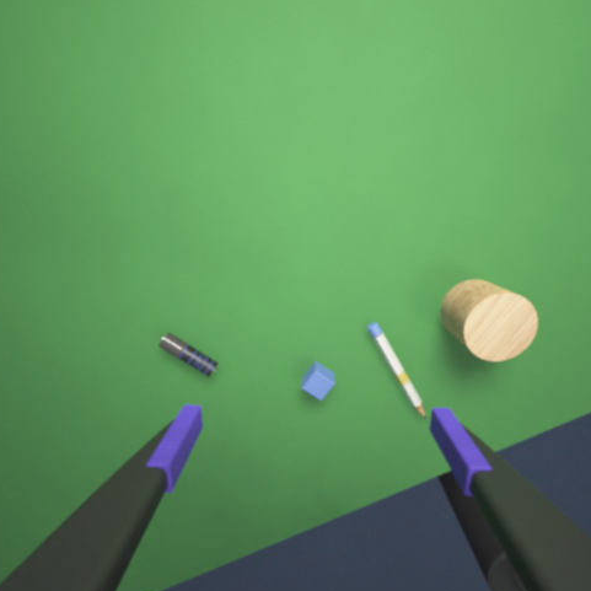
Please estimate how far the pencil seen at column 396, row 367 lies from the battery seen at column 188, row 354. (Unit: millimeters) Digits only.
177
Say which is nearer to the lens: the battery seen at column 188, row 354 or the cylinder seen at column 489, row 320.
cylinder
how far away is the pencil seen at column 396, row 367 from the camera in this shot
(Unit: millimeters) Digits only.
285
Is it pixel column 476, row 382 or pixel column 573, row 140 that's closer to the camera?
pixel column 573, row 140
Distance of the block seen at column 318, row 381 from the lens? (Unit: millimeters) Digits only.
279
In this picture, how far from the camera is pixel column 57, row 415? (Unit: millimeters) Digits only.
323
